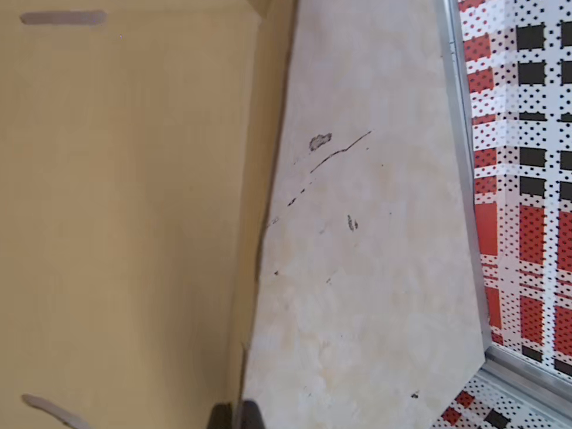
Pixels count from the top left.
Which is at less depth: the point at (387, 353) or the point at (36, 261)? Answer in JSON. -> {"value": "point at (36, 261)"}
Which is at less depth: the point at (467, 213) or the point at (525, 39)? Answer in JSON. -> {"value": "point at (525, 39)"}
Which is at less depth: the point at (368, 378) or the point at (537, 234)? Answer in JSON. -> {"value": "point at (368, 378)"}
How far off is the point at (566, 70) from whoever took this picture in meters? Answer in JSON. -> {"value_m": 0.372}
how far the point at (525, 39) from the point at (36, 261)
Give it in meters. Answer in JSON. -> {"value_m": 0.420}
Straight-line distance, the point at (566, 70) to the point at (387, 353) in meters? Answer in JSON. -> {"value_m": 0.281}
